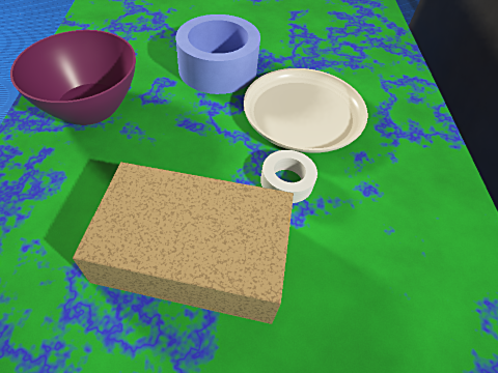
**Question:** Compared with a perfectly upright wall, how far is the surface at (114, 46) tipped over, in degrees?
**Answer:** about 18 deg

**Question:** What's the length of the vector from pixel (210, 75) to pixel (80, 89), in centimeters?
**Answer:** about 16.6 centimeters

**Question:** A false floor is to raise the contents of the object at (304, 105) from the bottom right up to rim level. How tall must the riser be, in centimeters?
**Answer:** about 1.3 centimeters

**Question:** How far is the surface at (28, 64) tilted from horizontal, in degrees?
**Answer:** about 71 deg

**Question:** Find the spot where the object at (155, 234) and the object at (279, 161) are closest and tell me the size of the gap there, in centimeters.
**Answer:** about 2.3 centimeters

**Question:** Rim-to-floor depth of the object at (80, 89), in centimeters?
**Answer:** about 5.6 centimeters

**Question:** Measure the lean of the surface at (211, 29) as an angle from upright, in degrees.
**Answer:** about 0 deg

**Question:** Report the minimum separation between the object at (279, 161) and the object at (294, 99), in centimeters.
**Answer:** about 0.6 centimeters

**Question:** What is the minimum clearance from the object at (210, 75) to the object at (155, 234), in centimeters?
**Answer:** about 17.0 centimeters

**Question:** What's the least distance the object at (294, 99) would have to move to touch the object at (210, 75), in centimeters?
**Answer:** about 1.4 centimeters

